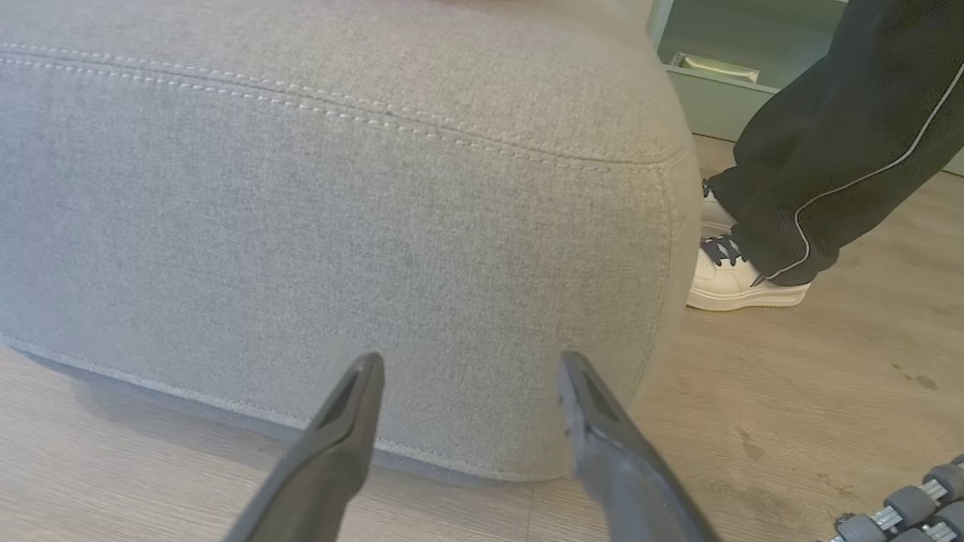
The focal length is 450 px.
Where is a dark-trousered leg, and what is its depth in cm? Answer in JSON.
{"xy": [840, 137], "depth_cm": 53.3}
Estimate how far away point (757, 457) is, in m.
0.501
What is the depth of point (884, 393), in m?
0.616
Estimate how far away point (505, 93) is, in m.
0.203
